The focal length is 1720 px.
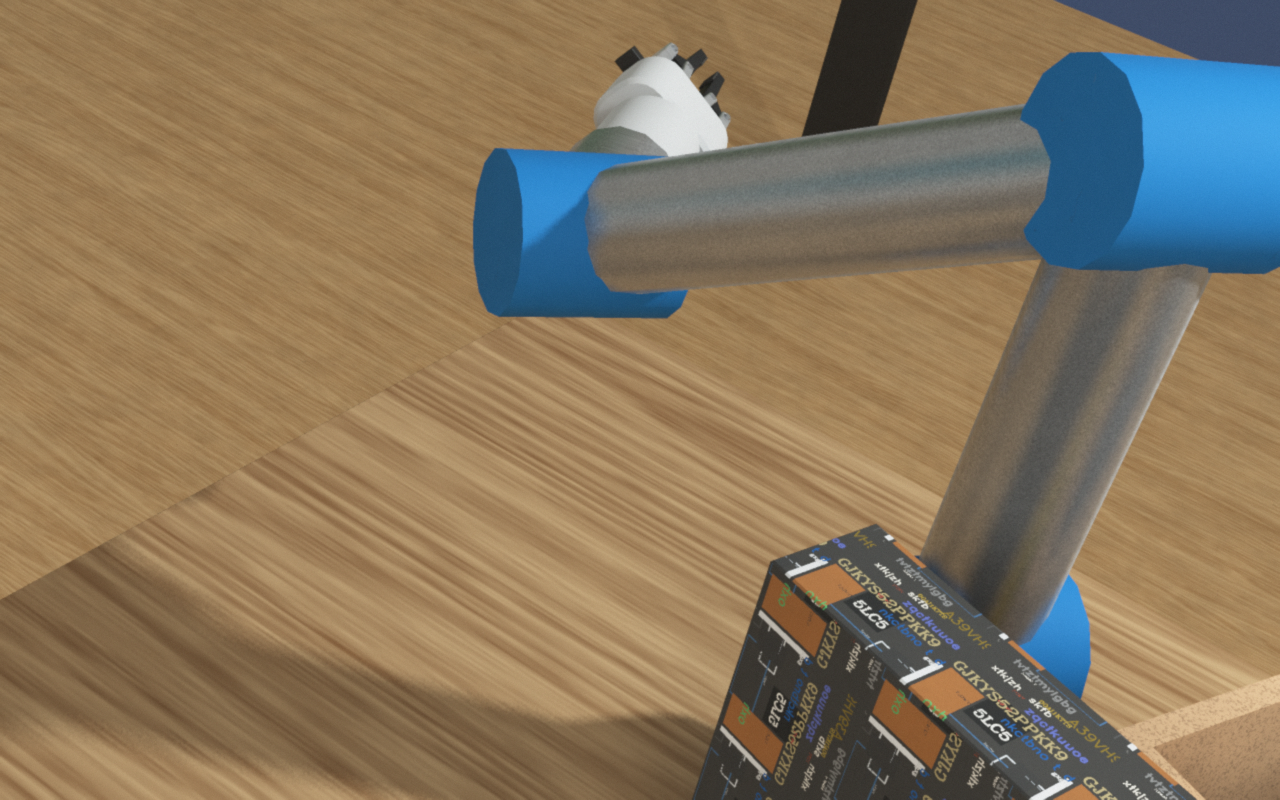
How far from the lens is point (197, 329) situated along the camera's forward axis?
2764 mm

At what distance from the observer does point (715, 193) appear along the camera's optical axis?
0.781m

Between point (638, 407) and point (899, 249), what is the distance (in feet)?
1.608

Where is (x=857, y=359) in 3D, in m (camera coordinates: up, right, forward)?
(0.074, 0.397, 3.139)

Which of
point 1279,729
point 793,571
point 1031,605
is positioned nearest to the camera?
point 793,571

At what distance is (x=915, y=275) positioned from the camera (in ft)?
11.380

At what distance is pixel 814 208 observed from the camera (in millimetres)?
748

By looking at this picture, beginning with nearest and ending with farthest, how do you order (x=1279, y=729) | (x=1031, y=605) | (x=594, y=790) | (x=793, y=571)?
1. (x=793, y=571)
2. (x=1031, y=605)
3. (x=1279, y=729)
4. (x=594, y=790)

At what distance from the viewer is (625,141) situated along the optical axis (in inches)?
35.42

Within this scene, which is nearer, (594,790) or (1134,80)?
(1134,80)

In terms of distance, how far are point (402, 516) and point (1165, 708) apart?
482mm

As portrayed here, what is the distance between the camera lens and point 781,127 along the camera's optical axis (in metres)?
3.941

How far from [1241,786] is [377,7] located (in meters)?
3.477

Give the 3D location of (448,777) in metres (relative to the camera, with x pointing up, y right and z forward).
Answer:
(-0.194, -0.098, 0.884)

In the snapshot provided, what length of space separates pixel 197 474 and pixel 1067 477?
1.917 metres

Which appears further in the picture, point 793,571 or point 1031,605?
point 1031,605

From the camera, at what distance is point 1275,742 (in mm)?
832

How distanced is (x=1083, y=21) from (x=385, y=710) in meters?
4.577

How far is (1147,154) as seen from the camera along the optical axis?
2.053 ft

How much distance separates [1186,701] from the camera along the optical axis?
3.497 ft

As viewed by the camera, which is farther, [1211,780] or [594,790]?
[594,790]

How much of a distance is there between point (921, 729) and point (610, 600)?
1.542 feet

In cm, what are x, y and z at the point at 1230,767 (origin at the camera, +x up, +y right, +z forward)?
(-17.5, 28.1, 82.0)
